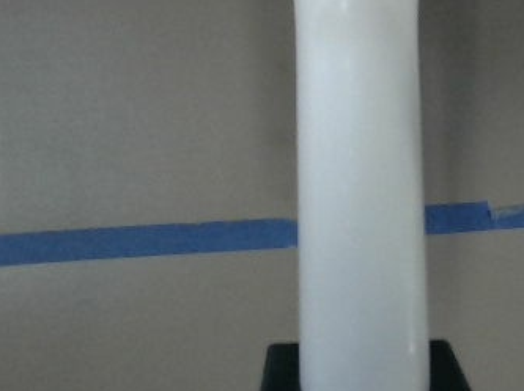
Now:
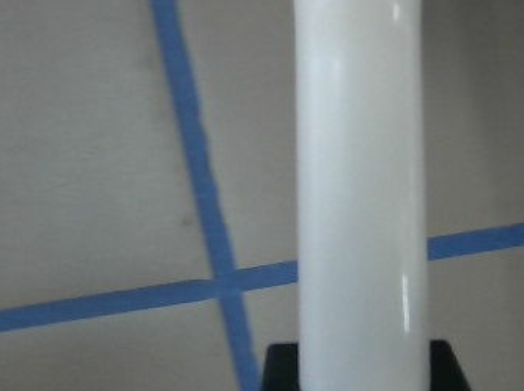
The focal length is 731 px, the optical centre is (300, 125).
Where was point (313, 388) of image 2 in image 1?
moved
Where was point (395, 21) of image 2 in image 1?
moved
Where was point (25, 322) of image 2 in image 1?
hidden
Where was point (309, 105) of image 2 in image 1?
moved
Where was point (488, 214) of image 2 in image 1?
out of view
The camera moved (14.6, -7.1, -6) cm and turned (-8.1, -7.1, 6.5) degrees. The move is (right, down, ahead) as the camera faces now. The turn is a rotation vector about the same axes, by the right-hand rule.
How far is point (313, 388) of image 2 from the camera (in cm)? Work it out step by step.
In image 1: it moved, so can't triangulate
Depth ~ 13.6 cm
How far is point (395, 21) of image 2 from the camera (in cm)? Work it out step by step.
In image 1: it moved, so can't triangulate
Depth ~ 14.0 cm
